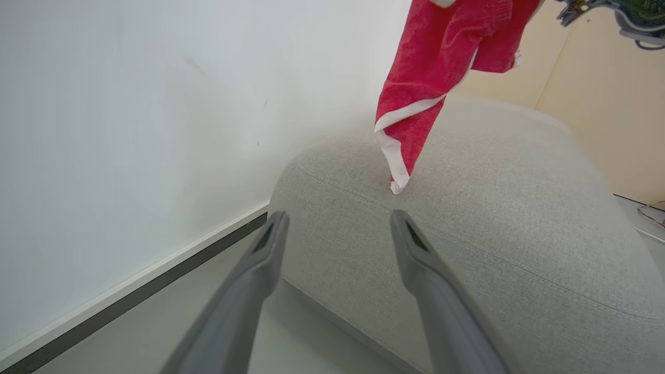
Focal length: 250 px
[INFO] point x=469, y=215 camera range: 31 cm
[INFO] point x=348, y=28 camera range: 73 cm
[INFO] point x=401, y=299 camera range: 33 cm
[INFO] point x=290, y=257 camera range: 43 cm
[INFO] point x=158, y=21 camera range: 37 cm
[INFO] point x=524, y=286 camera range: 27 cm
